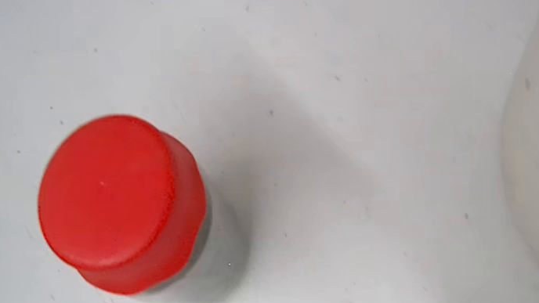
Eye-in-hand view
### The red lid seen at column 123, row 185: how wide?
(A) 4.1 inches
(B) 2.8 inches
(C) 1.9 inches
(B)

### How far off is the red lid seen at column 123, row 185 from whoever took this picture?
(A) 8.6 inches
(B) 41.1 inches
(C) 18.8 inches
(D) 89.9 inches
(A)

